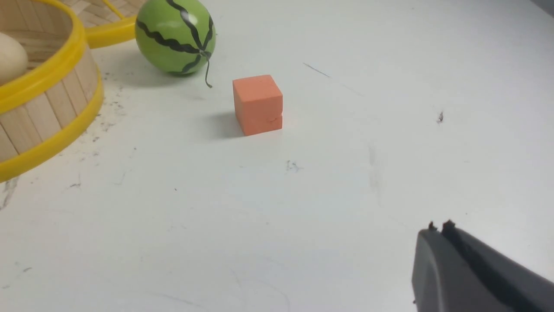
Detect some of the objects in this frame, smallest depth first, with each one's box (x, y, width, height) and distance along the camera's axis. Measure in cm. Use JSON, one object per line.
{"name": "yellow wooden basket", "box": [0, 0, 103, 182], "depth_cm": 29.3}
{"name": "orange cube", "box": [233, 75, 50, 61], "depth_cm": 31.8}
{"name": "beige round object", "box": [0, 32, 29, 53], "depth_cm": 33.1}
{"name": "green striped watermelon", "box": [135, 0, 81, 88], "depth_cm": 36.0}
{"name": "yellow wooden basket", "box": [59, 0, 88, 49], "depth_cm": 44.9}

